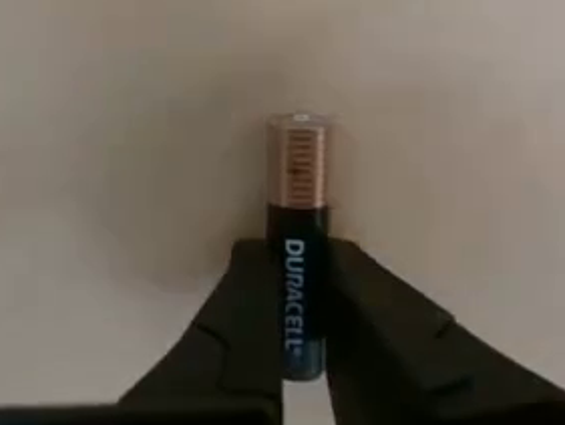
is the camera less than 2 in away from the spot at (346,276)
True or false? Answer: false
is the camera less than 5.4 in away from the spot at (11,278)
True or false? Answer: true
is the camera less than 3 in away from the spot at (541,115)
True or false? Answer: false
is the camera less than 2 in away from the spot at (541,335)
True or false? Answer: false
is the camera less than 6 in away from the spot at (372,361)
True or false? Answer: true
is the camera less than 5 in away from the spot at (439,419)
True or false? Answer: true
